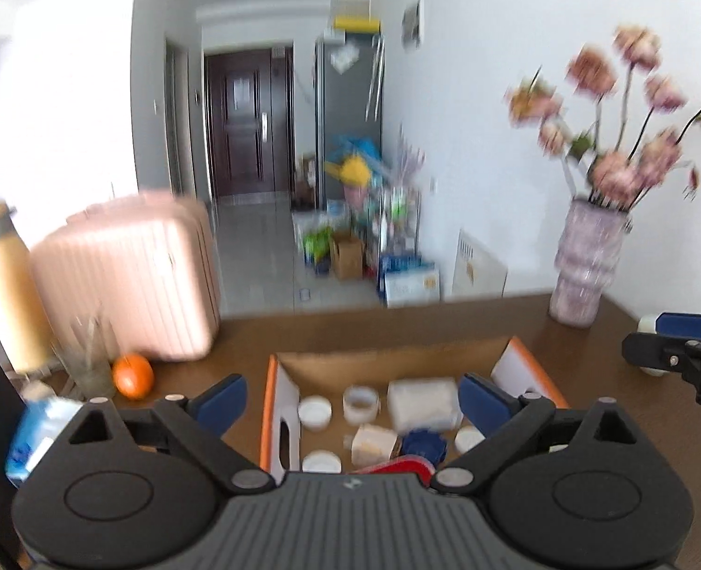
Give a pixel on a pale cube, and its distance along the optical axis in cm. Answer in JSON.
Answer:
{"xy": [372, 443], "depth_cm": 33.6}

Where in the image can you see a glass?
[88, 359]

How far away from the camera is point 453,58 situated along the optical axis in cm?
135.6

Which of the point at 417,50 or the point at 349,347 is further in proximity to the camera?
the point at 417,50

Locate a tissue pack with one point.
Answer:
[34,433]

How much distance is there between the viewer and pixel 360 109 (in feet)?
8.755

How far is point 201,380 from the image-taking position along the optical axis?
466mm

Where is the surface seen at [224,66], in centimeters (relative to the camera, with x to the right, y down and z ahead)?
(-161.1, -279.8, 362.5)

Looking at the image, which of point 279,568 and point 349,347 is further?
point 349,347

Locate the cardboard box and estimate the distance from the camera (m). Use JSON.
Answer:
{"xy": [271, 401], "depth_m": 0.351}

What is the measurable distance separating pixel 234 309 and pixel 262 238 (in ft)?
4.070

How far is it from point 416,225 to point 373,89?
1364mm

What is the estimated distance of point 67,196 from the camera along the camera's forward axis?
6.720ft

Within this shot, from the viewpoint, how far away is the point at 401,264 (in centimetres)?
200.6

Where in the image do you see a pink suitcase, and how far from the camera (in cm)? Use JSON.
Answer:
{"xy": [127, 284], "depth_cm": 41.7}

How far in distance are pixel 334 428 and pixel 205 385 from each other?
199 millimetres

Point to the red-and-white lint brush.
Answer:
(403, 466)

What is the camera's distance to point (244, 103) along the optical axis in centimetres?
391.0

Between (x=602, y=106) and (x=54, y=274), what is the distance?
46.14 inches

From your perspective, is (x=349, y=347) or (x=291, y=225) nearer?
(x=349, y=347)

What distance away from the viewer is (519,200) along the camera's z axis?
108.5 centimetres

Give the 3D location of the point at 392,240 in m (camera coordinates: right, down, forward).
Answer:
(0.260, -0.274, 2.123)

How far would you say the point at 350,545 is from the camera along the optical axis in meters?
0.042
